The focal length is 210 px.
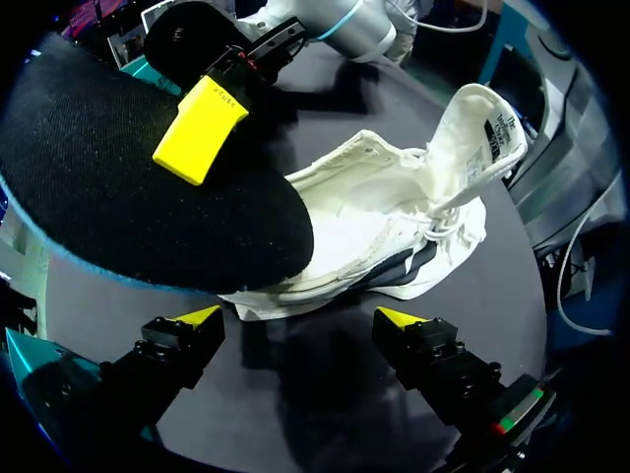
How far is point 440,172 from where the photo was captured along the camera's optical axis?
0.113 meters

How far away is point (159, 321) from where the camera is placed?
0.209 ft

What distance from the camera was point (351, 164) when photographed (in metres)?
0.125

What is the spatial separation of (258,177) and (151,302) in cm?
19.6

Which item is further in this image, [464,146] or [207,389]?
[207,389]

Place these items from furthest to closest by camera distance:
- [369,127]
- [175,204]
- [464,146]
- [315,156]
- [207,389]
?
[369,127], [315,156], [207,389], [464,146], [175,204]

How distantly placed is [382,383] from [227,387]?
0.145 meters

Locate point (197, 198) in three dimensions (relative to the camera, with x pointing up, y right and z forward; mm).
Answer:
(13, -37, 62)

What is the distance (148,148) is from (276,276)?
67 millimetres

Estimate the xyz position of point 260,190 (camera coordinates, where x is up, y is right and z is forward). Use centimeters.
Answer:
(2.1, -2.2, 9.3)

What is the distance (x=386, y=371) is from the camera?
15.6 cm

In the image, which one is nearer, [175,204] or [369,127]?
[175,204]

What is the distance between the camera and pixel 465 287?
18.8 cm

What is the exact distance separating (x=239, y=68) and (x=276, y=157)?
0.175m

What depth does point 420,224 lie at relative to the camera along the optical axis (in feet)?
0.340

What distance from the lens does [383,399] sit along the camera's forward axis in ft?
0.470

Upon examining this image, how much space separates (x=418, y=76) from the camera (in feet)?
1.404

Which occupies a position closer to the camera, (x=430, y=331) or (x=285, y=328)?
(x=430, y=331)

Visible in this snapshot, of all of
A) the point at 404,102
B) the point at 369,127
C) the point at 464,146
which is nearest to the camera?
the point at 464,146

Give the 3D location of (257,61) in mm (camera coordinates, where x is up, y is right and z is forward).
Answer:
(111, -32, 95)

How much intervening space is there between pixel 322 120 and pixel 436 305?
29.7 cm

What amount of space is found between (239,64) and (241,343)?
0.211 metres

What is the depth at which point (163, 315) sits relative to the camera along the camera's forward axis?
0.169 metres
